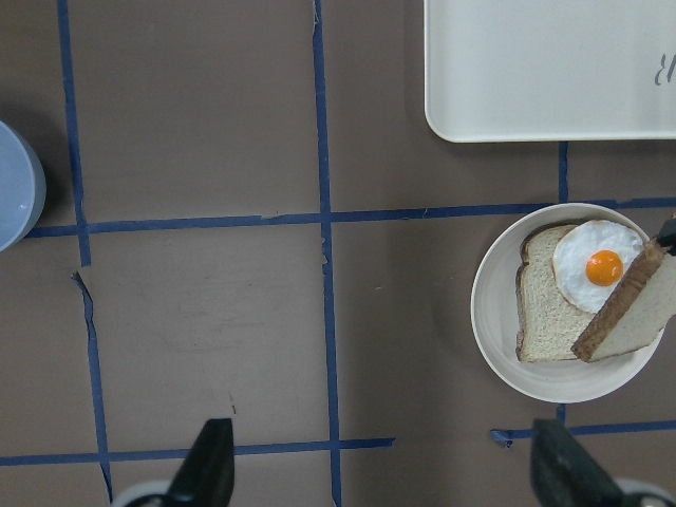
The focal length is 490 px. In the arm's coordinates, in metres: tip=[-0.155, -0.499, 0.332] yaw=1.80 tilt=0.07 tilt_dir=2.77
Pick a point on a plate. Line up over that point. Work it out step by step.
Plate: at (562, 380)
Where the gripper would land: (343, 292)
Error right in the image ≈ 0.221 m
Error up in the image ≈ -0.096 m
Image right, in the arm's axes = (cos(yaw), sin(yaw)) = (cos(1.80), sin(1.80)) = (-0.227, 0.974)
Image up, in the arm's axes = (-sin(yaw), cos(yaw)) = (-0.974, -0.227)
Move = error right × image right + error up × image up = 0.221 × (-0.227, 0.974) + (-0.096) × (-0.974, -0.227) = (0.043, 0.237) m
Goal = tip + move = (-0.155, -0.499) + (0.043, 0.237) = (-0.112, -0.262) m
Length of the move = √(0.043² + 0.237²) = 0.241 m
Lined up already (within 0.02 m)? 0.241 ≥ 0.02, so no
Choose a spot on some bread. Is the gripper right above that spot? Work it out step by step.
Bread: at (550, 322)
Where the gripper would land: (343, 292)
Error right in the image ≈ 0.205 m
Error up in the image ≈ -0.032 m
Image right, in the arm's axes = (cos(yaw), sin(yaw)) = (cos(1.80), sin(1.80)) = (-0.227, 0.974)
Image up, in the arm's axes = (-sin(yaw), cos(yaw)) = (-0.974, -0.227)
Move = error right × image right + error up × image up = 0.205 × (-0.227, 0.974) + (-0.032) × (-0.974, -0.227) = (-0.015, 0.207) m
Goal = tip + move = (-0.155, -0.499) + (-0.015, 0.207) = (-0.170, -0.292) m
Length of the move = √((-0.015)² + 0.207²) = 0.208 m
Lined up (within 0.02 m)? 0.208 ≥ 0.02, so no
